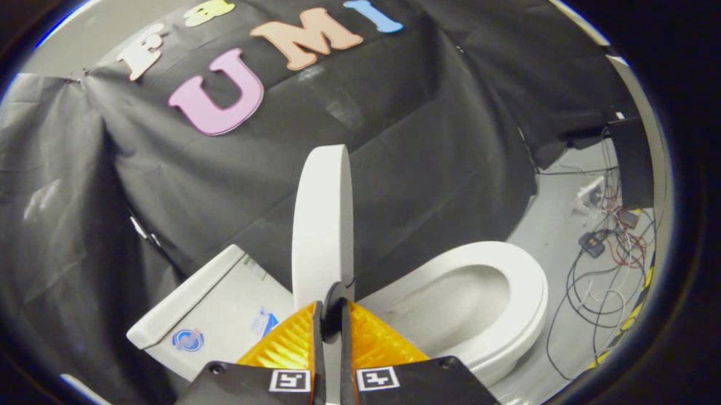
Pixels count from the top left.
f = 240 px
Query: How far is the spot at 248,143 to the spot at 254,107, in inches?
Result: About 5.2 inches.
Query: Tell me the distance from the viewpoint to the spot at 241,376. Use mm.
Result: About 53 millimetres.
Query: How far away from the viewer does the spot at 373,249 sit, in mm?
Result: About 727 millimetres.
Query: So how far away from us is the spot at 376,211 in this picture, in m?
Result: About 0.729 metres.
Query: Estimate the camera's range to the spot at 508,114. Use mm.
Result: About 913 millimetres.
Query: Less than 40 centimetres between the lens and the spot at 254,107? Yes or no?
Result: No.
